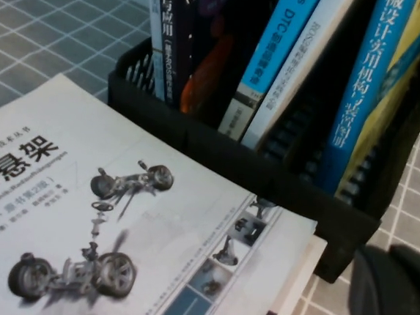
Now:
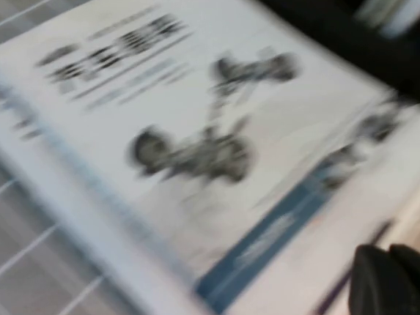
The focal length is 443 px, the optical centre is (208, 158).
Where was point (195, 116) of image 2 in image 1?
[77, 235]
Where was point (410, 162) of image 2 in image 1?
[278, 260]
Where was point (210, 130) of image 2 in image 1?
[93, 247]
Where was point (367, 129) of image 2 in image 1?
[240, 231]
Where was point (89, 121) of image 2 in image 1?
out of view
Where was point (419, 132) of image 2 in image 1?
[286, 230]
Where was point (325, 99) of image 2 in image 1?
[203, 204]
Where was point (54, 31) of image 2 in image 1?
out of view
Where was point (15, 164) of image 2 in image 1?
out of view
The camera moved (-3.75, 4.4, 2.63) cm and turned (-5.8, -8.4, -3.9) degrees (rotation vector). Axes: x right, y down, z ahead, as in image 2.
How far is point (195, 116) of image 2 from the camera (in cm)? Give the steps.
In image 1: (77, 235)
Lens distortion: small
Corrected for the turn = (77, 235) rotated by (5.8, 8.4, 3.9) degrees = (143, 181)
Disparity in y = 181 - 116 = 65 px
Pixels from centre = 181 - 158 = 23 px
Depth = (focal length · move down - pixels from centre · move ahead) / disparity = (443 · 4.4 - 23 · 2.63) / 65 = (1949.2 - 60.49) / 65 = 1888.71 / 65 = 29.1 cm
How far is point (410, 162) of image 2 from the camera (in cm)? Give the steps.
In image 1: (278, 260)
Lens distortion: small
Corrected for the turn = (278, 260) rotated by (5.8, 8.4, 3.9) degrees = (339, 223)
Disparity in x = 339 - 410 = -71 px
Pixels from centre = 339 - 208 = 131 px
Depth = (focal length · move right - pixels from centre · move ahead) / disparity = (443 · (-3.75) - 131 · 2.63) / (-71) = (-1661.25 - 344.53) / (-71) = -2005.78 / (-71) = 28.3 cm
